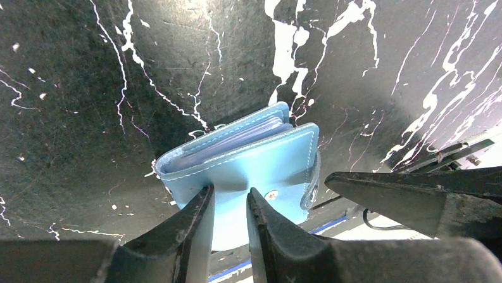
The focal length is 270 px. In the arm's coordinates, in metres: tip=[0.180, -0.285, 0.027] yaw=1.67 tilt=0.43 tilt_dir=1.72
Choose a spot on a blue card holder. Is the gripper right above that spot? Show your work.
Blue card holder: pixel (258, 153)
Spot straight below the gripper: (228, 187)
Gap right in the image ≈ 0.015 m
Gap up in the image ≈ 0.027 m
Image right, in the arm's axes = (cos(yaw), sin(yaw)) = (cos(1.67), sin(1.67)) = (-0.099, 0.995)
Image up, in the arm's axes = (-sin(yaw), cos(yaw)) = (-0.995, -0.099)
Move = gap right × image right + gap up × image up = 0.015 × (-0.099, 0.995) + 0.027 × (-0.995, -0.099) = (-0.028, 0.012) m
Target = tip + move = (0.180, -0.285) + (-0.028, 0.012) = (0.152, -0.273) m
Length of the move = √((-0.028)² + 0.012²) = 0.030 m
Lined up (within 0.02 m)? 0.030 ≥ 0.02, so no
